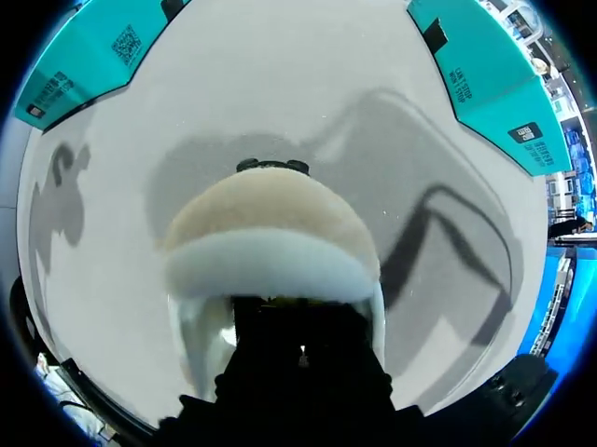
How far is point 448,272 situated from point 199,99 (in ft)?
0.95

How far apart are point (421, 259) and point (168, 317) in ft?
0.76

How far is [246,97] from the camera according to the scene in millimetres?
140

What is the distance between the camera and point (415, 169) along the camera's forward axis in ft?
0.51

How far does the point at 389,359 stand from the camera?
14.6 cm

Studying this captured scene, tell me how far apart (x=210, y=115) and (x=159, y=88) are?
8.4 centimetres

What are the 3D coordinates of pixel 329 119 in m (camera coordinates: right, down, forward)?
(0.022, -0.078, 0.148)

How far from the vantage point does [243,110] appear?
0.14 m

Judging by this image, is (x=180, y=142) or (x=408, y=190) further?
(x=408, y=190)

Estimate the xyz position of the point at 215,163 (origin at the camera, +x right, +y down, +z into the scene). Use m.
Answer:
(-0.066, -0.039, 0.136)

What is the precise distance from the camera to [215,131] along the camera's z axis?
0.14 m

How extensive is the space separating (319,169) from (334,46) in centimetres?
15.0

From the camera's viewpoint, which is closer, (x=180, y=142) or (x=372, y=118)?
(x=180, y=142)

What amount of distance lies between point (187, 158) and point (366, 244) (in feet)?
0.51

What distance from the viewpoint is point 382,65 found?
159 mm

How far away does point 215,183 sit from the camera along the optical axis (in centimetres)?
13.5

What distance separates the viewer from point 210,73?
0.14 meters

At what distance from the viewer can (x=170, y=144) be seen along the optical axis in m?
0.13

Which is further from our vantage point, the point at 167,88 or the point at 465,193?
the point at 465,193

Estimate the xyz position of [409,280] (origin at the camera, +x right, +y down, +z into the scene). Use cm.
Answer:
(9.4, 5.9, 15.1)
